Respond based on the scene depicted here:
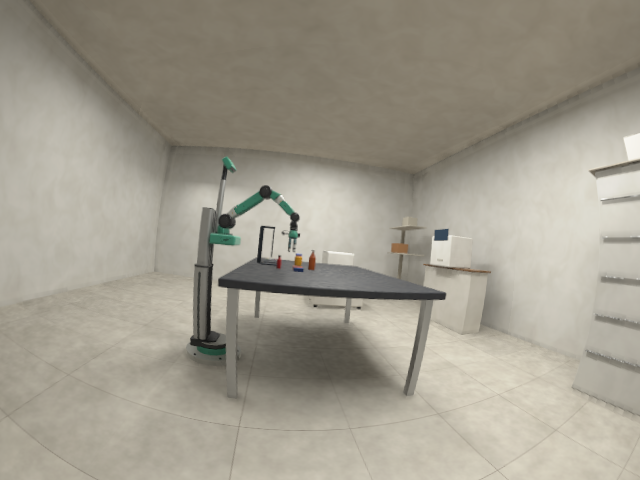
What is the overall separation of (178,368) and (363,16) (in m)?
3.301

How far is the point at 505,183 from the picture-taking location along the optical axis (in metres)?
2.992

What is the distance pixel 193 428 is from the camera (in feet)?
2.945

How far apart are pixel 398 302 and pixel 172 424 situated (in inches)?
184.35

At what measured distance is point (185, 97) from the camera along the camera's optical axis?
3.079 meters

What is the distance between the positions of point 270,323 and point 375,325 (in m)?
1.400

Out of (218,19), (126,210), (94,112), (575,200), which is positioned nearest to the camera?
(218,19)

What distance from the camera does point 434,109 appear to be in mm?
2985

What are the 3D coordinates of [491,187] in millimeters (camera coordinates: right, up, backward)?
(2767, 847, -3307)

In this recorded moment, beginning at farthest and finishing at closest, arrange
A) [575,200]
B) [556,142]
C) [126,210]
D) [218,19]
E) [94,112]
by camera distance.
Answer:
1. [126,210]
2. [94,112]
3. [556,142]
4. [575,200]
5. [218,19]

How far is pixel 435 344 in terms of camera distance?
2.475 m

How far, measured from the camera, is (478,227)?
3600mm

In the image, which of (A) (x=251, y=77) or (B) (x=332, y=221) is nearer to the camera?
(A) (x=251, y=77)

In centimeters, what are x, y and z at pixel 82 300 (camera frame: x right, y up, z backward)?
(-299.2, -76.2, -206.0)

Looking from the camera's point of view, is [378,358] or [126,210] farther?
[126,210]

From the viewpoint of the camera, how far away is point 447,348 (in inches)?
91.89

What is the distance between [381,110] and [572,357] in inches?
164.00

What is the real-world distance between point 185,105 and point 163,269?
3.711 meters

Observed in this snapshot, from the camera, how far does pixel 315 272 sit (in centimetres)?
203.4

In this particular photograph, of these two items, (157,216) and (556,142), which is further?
(157,216)

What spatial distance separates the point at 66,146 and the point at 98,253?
1804 millimetres

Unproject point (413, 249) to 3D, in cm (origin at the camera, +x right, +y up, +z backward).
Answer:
(227.9, -23.2, -579.0)

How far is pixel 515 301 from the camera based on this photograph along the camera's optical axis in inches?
103.55
